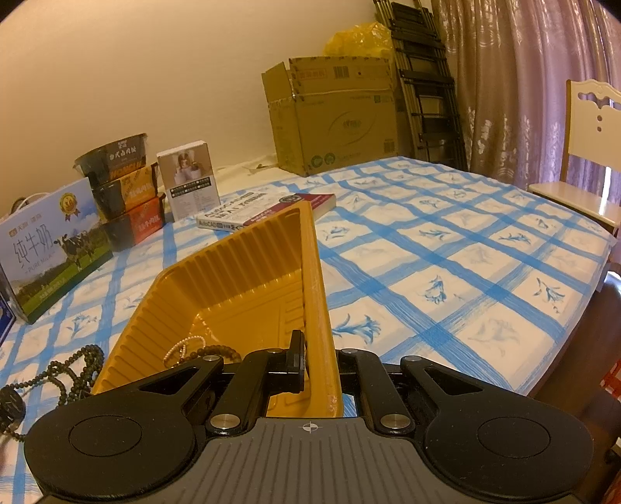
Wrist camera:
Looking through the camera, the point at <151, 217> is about 65.6 cm away.
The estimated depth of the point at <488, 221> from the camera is 47.1 cm.
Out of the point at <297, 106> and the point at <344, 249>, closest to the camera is the point at <344, 249>.
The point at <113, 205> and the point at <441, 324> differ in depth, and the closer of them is the point at <441, 324>.
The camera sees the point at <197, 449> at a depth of 4.4 cm.
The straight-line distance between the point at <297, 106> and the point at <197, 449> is 92.1 cm.
